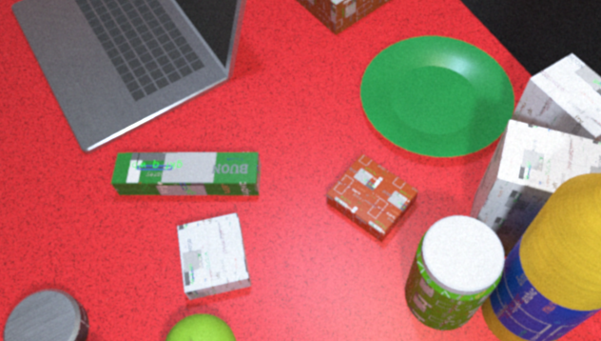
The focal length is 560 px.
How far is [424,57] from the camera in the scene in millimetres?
805

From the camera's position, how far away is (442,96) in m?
0.775

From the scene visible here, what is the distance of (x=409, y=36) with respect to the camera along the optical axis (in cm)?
83.7

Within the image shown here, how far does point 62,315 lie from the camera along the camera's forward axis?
0.620 metres

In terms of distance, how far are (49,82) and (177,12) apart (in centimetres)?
21.7

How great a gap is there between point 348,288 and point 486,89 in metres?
0.338

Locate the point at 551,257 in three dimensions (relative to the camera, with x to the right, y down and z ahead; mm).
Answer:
(194, 67, 442)

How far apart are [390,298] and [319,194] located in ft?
0.507

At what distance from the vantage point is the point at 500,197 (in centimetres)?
55.8

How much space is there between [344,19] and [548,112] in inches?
13.44

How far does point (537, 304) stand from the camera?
50.2 cm

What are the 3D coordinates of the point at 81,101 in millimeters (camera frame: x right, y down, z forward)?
(-312, -98, 794)

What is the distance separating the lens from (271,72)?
817 mm

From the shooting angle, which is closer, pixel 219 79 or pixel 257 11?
pixel 219 79

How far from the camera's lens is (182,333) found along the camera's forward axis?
57.0 centimetres
